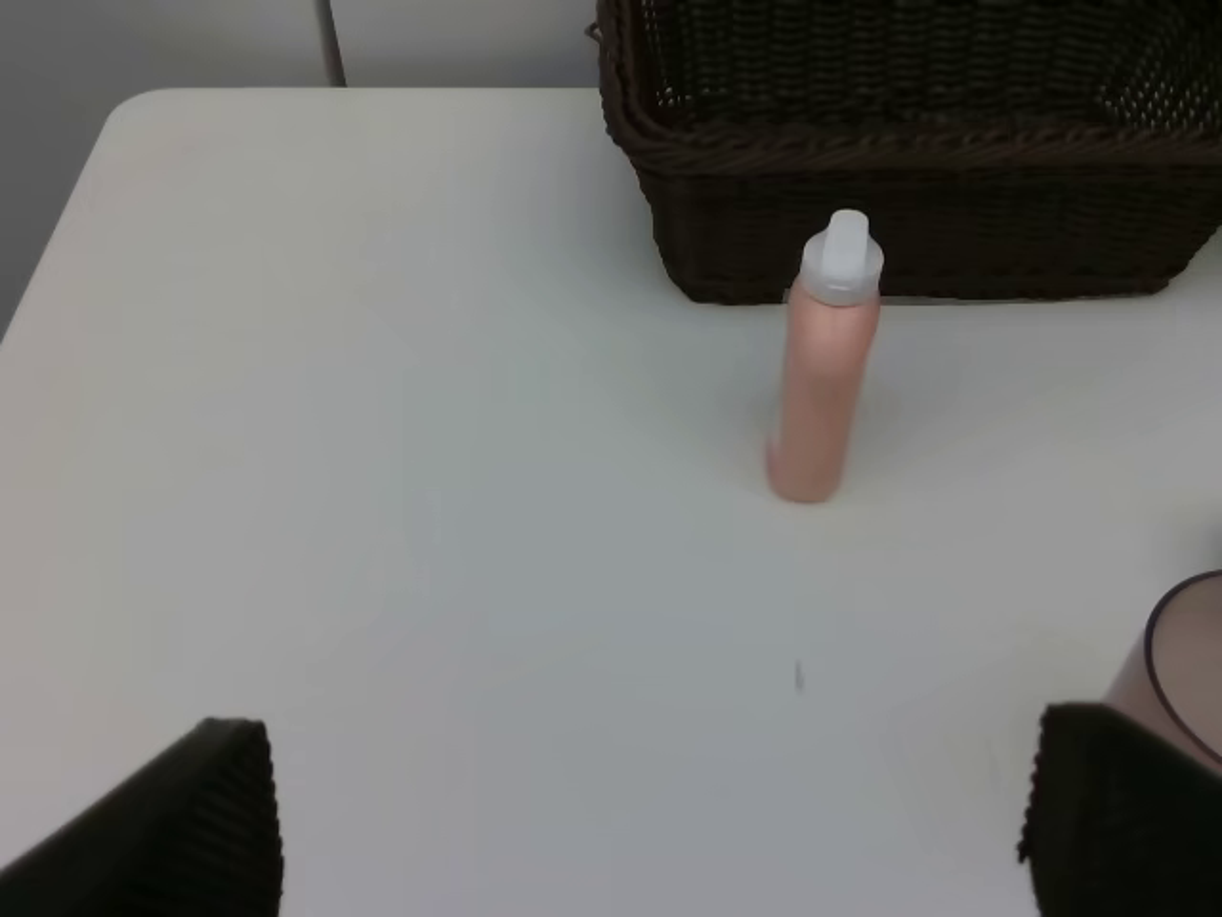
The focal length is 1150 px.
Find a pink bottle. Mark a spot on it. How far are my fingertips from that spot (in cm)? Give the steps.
Where the fingertips would meet: pixel (652, 747), depth ≈ 12.4 cm
Pink bottle: pixel (833, 297), depth ≈ 39.2 cm
Forward = object depth - fingertip depth = 39.2 - 12.4 = 26.8 cm
Right of the fingertips ≈ 6.8 cm
Down from the fingertips ≈ -8.7 cm
Straight-line distance = √(forward² + right² + down²) = √(26.8² + 6.8² + (-8.7)²) = 29.0 cm
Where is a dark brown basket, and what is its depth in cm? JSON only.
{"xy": [1024, 148], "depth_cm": 45.6}
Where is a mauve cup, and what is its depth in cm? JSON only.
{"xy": [1177, 631], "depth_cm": 32.0}
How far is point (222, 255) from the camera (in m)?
0.565
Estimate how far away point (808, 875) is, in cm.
36.7
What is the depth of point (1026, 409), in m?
0.500
